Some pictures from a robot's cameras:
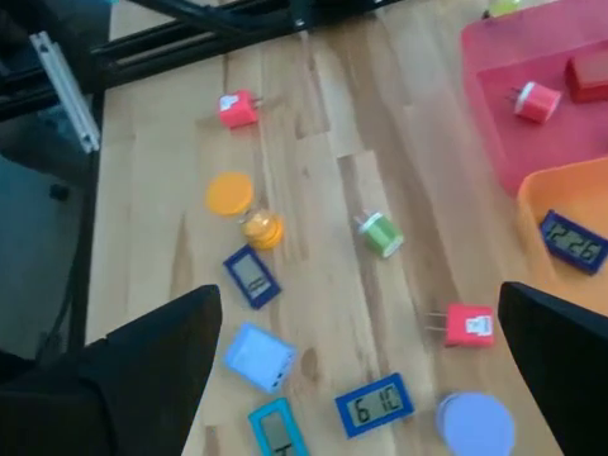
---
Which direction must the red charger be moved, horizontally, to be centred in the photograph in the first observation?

Left

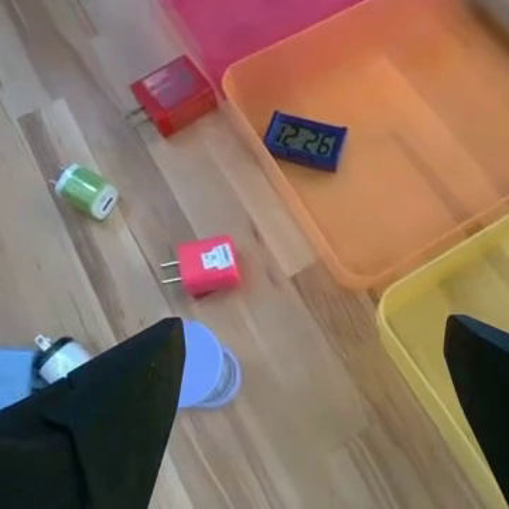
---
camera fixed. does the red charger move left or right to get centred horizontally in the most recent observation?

Right

